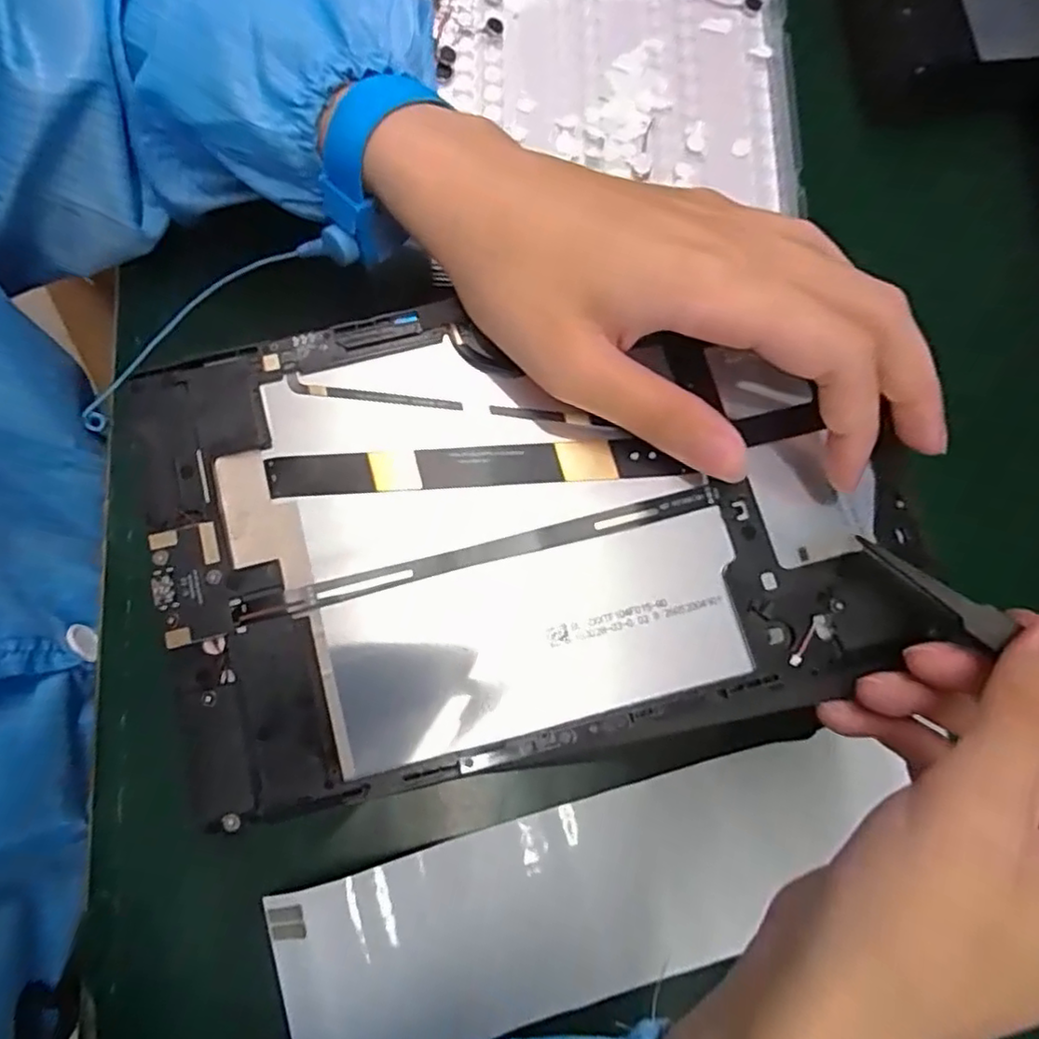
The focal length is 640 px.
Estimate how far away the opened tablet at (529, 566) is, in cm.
20.9
